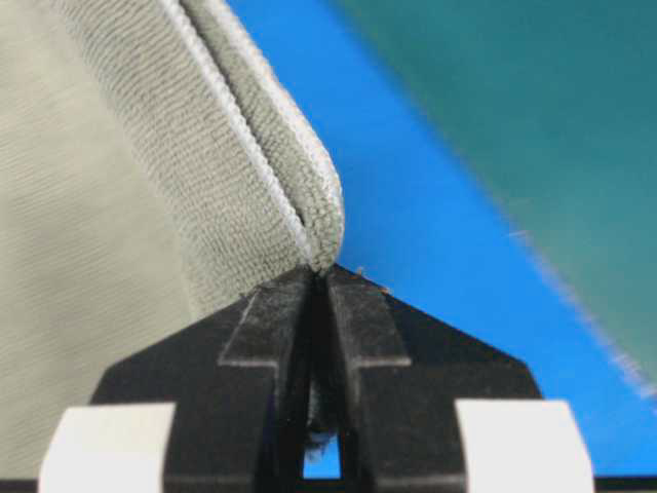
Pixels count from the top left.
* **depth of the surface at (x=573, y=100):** 24.8 cm.
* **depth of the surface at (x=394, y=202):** 26.7 cm.
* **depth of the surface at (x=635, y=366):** 26.3 cm.
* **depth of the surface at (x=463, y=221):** 26.9 cm.
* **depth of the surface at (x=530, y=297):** 26.5 cm.
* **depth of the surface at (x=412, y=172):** 27.1 cm.
